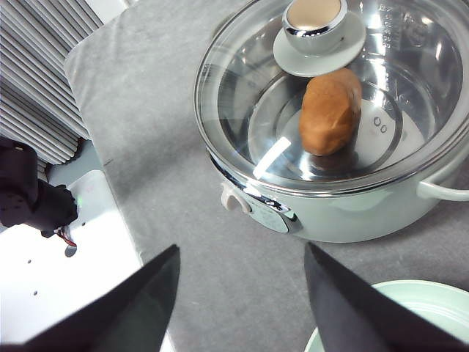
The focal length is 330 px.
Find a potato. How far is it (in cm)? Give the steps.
Position in the image: (331, 110)
Endpoints: (301, 110), (361, 113)
Apparent size = √((361 − 301)² + (113 − 110)²) = 60 px
Actual size ≈ 5.9 cm
Depth = focal length × actual size / apparent size = 330 × 5.9 / 60 = 32.5 cm
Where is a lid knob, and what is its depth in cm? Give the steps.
Position in the image: (315, 22)
Endpoints: (275, 38), (365, 38)
Apparent size = 365 − 275 = 90 px
Actual size ≈ 6.9 cm
Depth = focal length × actual size / apparent size = 330 × 6.9 / 90 = 25.3 cm
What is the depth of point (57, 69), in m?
1.285
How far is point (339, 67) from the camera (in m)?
0.242
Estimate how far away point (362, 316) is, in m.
0.077
